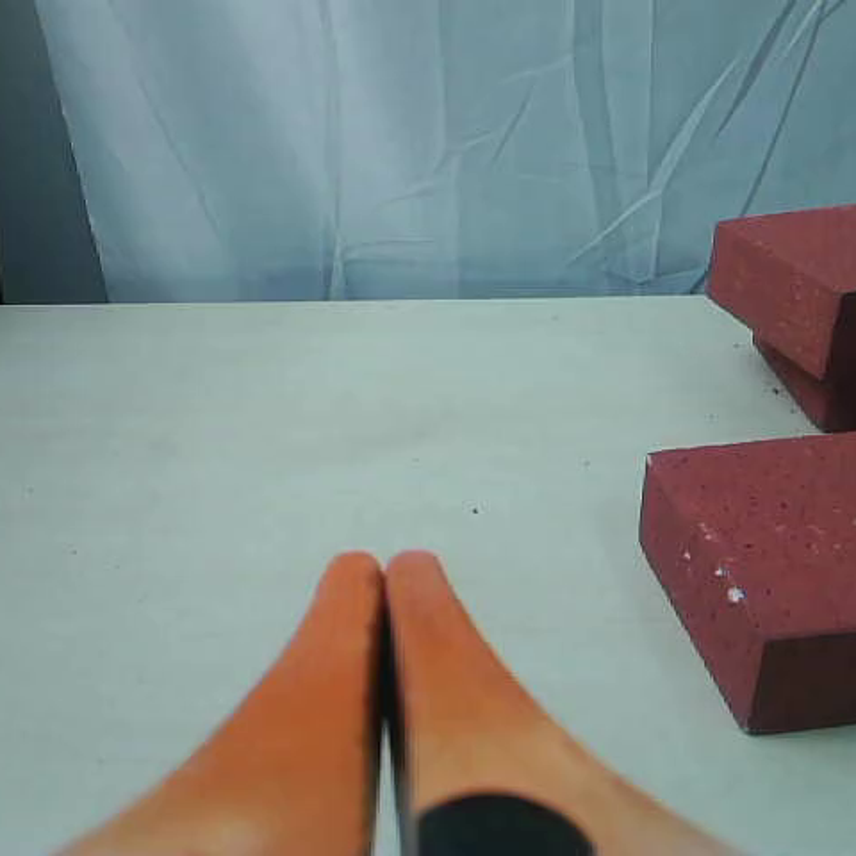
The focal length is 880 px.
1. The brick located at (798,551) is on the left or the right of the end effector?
Right
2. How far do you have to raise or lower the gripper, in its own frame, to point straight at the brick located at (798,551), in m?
Down: 0.104 metres
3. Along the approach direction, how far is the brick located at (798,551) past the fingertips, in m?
0.192 metres
